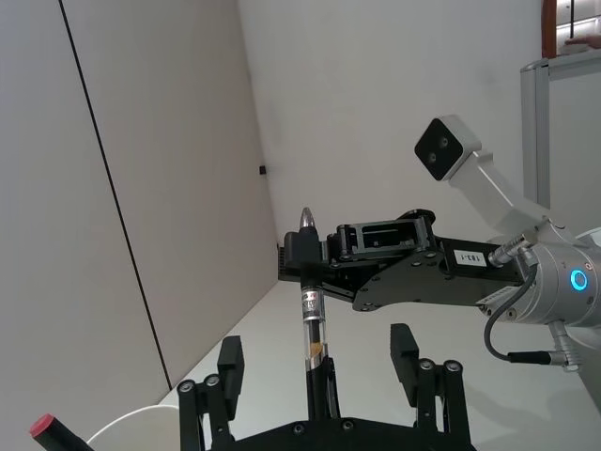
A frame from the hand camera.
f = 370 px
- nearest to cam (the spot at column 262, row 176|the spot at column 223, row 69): the spot at column 223, row 69
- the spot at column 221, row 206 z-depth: 656 millimetres
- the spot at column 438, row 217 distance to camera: 715 millimetres
